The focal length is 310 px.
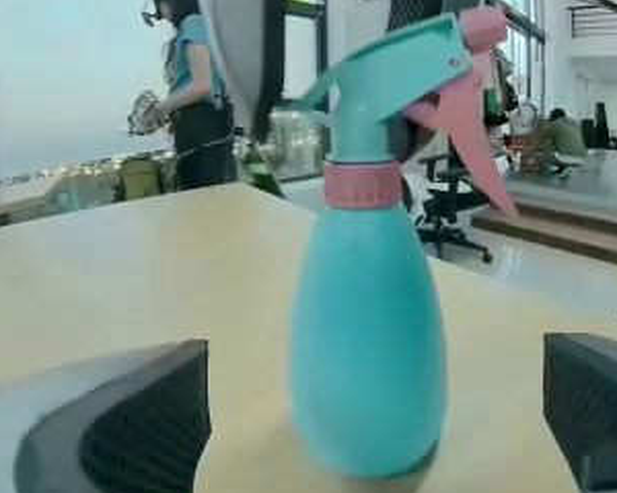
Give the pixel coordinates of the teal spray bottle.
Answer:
[367, 323]

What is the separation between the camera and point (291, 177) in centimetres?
279.7

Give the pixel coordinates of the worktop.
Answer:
(25,286)

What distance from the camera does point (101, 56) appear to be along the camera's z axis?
66.65 inches

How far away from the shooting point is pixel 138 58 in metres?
1.81

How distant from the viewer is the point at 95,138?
6.122 ft

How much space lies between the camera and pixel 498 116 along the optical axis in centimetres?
291.0

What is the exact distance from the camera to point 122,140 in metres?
1.96

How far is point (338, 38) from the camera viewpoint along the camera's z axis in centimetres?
223.4
